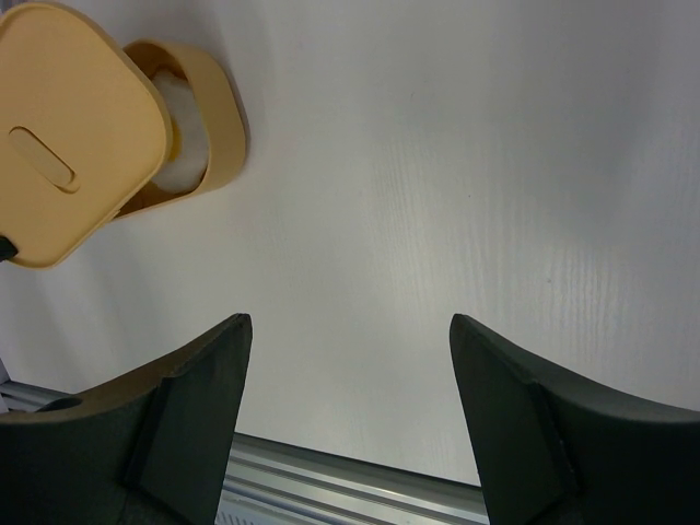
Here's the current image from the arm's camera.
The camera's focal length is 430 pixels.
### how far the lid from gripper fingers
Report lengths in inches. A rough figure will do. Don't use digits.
Eight inches

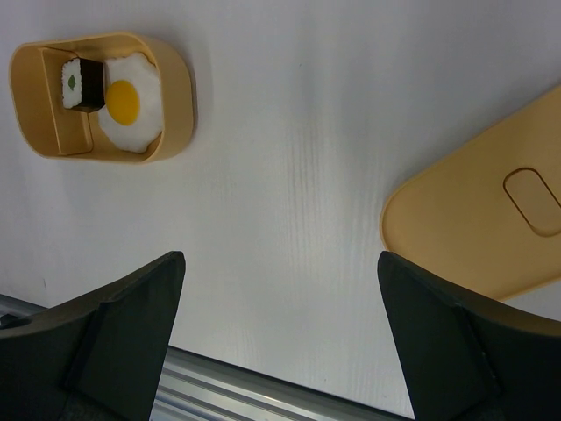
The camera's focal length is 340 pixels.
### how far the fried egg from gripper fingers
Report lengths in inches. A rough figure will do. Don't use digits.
Nine inches

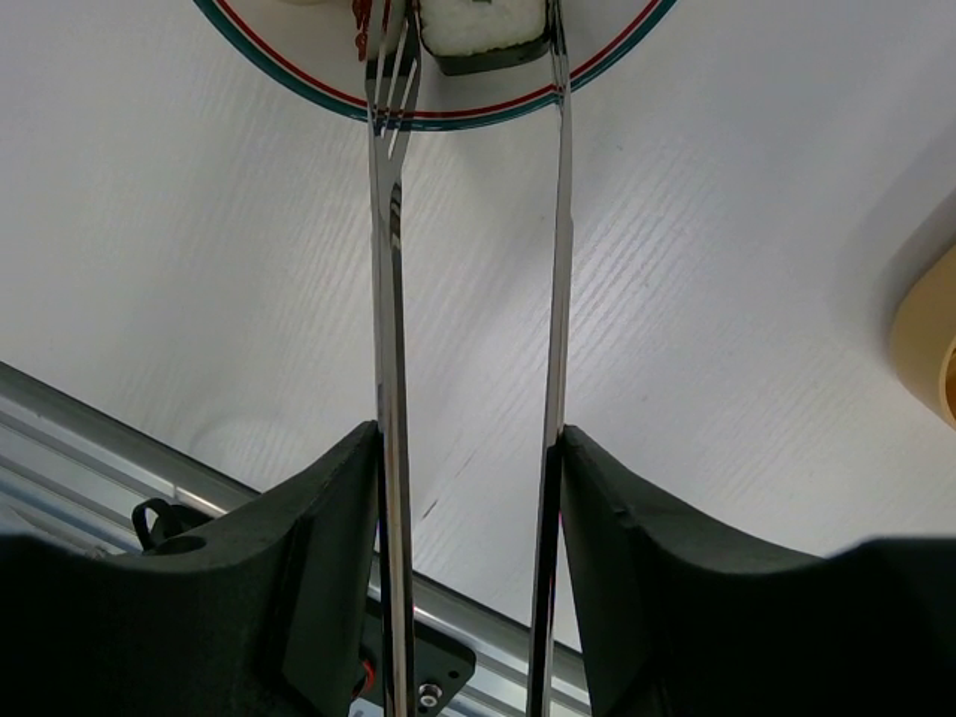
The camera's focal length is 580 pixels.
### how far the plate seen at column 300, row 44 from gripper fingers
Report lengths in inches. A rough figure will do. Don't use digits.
Six inches

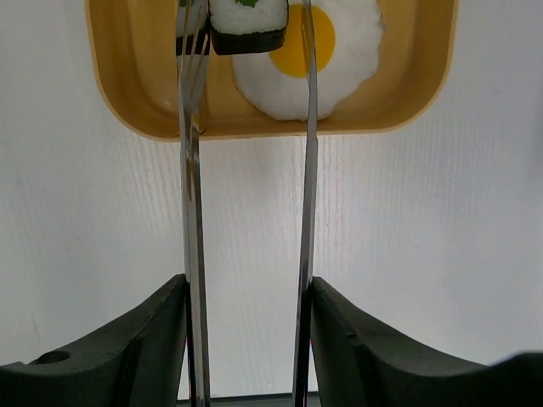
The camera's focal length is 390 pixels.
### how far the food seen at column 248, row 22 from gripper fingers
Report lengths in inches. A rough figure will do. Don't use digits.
Six inches

